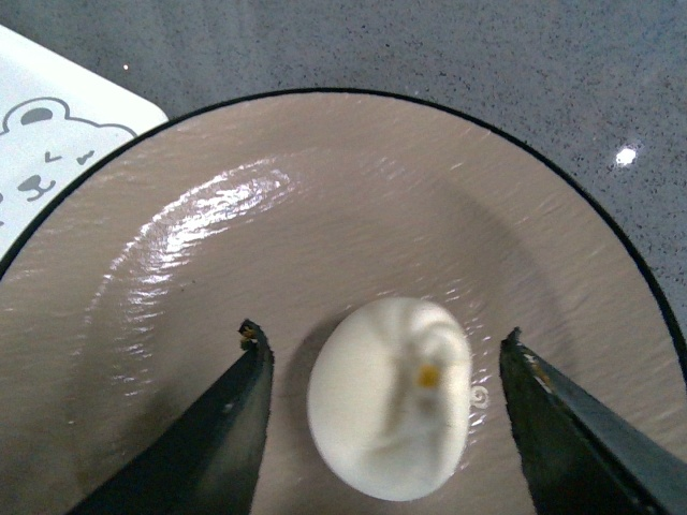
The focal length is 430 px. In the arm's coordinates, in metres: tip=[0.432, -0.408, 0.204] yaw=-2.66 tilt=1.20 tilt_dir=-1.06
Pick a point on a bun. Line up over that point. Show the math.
Bun: at (388, 396)
Where the gripper would land: (377, 384)
Offset right in the picture ≈ 0.002 m
Offset up in the picture ≈ -0.002 m
Picture right, in the arm's axes = (cos(yaw), sin(yaw)) = (cos(-2.66), sin(-2.66)) = (-0.886, -0.463)
Picture up, in the arm's axes = (-sin(yaw), cos(yaw)) = (0.463, -0.886)
Move = offset right × picture right + offset up × picture up = 0.002 × (-0.886, -0.463) + (-0.002) × (0.463, -0.886) = (-0.003, 0.001) m
New position = tip + move = (0.432, -0.408) + (-0.003, 0.001) = (0.429, -0.407) m
Distance to move = √((-0.003)² + 0.001²) = 0.003 m
Already lined up (within 0.02 m)? 0.003 < 0.02, so yes
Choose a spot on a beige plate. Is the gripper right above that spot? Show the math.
Beige plate: at (321, 193)
Where the gripper would land: (377, 384)
Offset right in the picture ≈ -0.020 m
Offset up in the picture ≈ 0.092 m
Picture right, in the arm's axes = (cos(yaw), sin(yaw)) = (cos(-2.66), sin(-2.66)) = (-0.886, -0.463)
Picture up, in the arm's axes = (-sin(yaw), cos(yaw)) = (0.463, -0.886)
Move = offset right × picture right + offset up × picture up = -0.020 × (-0.886, -0.463) + 0.092 × (0.463, -0.886) = (0.060, -0.072) m
New position = tip + move = (0.432, -0.408) + (0.060, -0.072) = (0.492, -0.480) m
Distance to move = √(0.060² + (-0.072)²) = 0.094 m
Lined up (within 0.02 m)? 0.094 ≥ 0.02, so no
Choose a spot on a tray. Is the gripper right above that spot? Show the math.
Tray: at (49, 140)
Where the gripper would land: (377, 384)
Offset right in the picture ≈ -0.182 m
Offset up in the picture ≈ 0.159 m
Picture right, in the arm's axes = (cos(yaw), sin(yaw)) = (cos(-2.66), sin(-2.66)) = (-0.886, -0.463)
Picture up, in the arm's axes = (-sin(yaw), cos(yaw)) = (0.463, -0.886)
Move = offset right × picture right + offset up × picture up = -0.182 × (-0.886, -0.463) + 0.159 × (0.463, -0.886) = (0.235, -0.057) m
New position = tip + move = (0.432, -0.408) + (0.235, -0.057) = (0.667, -0.465) m
Distance to move = √(0.235² + (-0.057)²) = 0.242 m
Lined up (within 0.02 m)? 0.242 ≥ 0.02, so no
